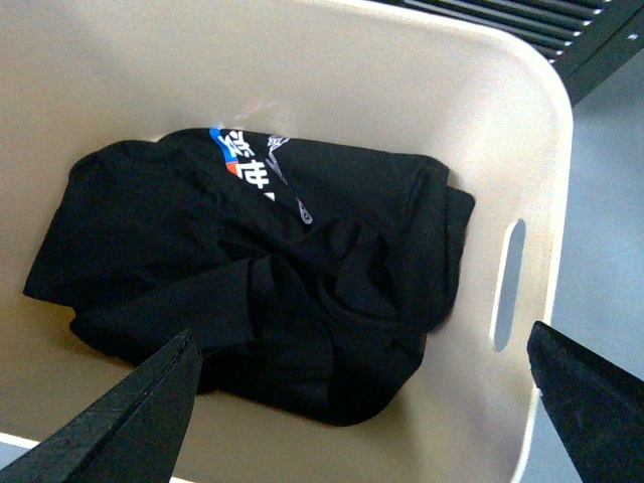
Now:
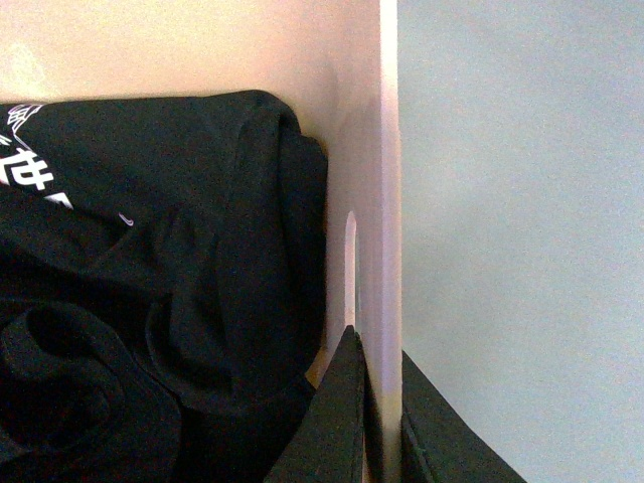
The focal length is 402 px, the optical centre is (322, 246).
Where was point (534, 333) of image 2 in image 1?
hidden
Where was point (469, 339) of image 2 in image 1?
hidden
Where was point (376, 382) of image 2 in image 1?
on the gripper
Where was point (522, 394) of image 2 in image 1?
hidden
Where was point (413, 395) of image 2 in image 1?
on the gripper
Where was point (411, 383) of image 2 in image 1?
on the gripper
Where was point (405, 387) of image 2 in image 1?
on the gripper
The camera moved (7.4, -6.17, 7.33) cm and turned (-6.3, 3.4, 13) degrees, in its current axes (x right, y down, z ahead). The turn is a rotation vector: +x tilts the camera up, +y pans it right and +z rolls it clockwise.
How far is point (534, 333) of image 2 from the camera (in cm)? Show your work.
Same point in image 1: hidden, so can't triangulate
Estimated depth ≈ 35.3 cm
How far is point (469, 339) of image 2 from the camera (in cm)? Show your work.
Same point in image 1: hidden, so can't triangulate
Estimated depth ≈ 35.1 cm
